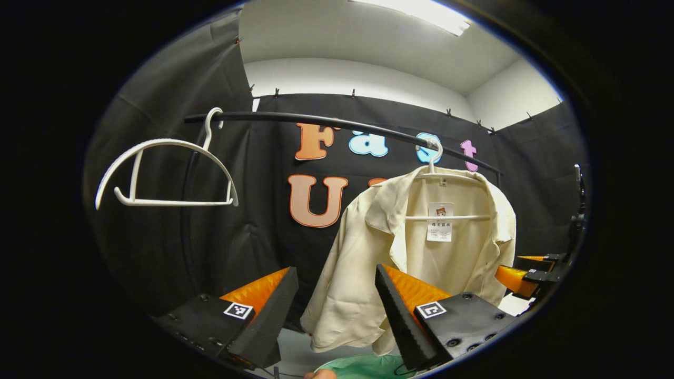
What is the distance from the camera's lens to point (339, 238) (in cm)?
36.9

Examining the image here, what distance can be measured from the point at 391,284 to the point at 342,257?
9.40 inches

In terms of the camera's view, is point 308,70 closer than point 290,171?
No

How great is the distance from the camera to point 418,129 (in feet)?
3.223

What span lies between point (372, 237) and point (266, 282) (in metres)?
0.265

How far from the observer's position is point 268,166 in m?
0.954

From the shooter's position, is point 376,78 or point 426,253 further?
point 376,78

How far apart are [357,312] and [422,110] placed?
4.580 feet

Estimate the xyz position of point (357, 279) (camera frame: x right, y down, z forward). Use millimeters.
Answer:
(45, 208, 310)

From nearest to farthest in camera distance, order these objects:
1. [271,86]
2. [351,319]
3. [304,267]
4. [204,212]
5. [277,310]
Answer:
[277,310], [351,319], [204,212], [304,267], [271,86]

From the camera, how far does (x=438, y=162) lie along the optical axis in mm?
872

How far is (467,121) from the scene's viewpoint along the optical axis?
88.5 centimetres

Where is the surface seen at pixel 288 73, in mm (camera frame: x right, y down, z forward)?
(-513, -1427, 1311)

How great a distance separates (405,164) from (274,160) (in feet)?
2.543

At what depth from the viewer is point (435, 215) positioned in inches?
11.57

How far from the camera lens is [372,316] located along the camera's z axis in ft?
0.915

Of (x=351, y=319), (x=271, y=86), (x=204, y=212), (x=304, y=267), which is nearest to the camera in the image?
(x=351, y=319)

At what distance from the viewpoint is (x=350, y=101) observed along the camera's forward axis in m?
1.077

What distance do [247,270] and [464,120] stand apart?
6.057 ft

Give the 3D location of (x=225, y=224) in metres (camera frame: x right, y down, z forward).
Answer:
(-0.534, 0.175, 0.667)

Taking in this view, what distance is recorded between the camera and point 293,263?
2.731ft

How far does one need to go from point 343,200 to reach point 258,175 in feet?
1.719
